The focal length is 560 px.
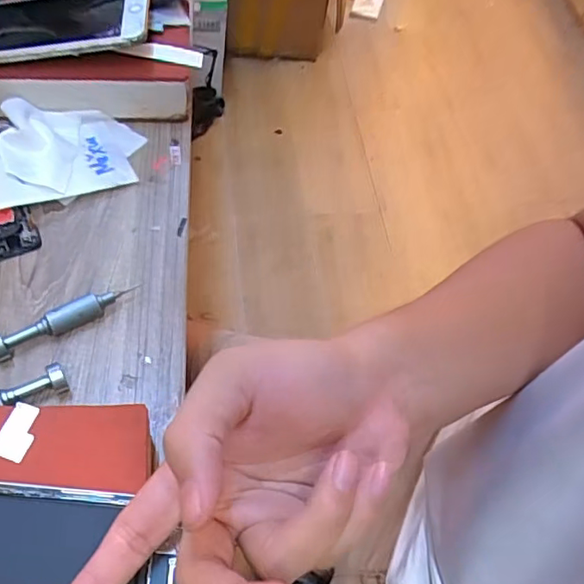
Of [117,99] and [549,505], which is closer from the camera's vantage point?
[549,505]

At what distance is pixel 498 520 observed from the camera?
339 millimetres

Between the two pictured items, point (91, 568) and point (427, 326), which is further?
point (427, 326)

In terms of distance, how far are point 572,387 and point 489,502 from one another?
0.085 meters

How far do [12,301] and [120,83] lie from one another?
0.192 meters

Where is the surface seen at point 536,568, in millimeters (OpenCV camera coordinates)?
(133, 155, 317)

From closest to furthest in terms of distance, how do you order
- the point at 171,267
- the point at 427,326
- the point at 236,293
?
1. the point at 427,326
2. the point at 171,267
3. the point at 236,293

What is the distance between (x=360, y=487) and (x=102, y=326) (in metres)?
0.212

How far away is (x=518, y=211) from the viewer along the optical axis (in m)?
1.601

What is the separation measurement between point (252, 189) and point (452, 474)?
3.953ft

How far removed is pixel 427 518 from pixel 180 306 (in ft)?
0.776

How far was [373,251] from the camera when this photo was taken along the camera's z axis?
1.461 metres

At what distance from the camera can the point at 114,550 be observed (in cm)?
21.7

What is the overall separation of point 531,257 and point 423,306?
100mm

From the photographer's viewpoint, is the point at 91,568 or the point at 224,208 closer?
the point at 91,568

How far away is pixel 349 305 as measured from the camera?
1334 mm

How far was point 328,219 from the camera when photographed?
1.504 m

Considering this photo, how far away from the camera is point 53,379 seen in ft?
1.021

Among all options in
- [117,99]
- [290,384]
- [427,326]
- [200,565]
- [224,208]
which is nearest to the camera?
[200,565]

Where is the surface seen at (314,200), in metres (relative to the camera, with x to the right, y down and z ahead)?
(0.044, -0.222, 1.530)

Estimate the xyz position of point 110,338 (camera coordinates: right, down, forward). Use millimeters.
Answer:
(-118, 31, 352)

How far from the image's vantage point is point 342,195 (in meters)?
1.558

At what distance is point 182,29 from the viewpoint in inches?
19.40
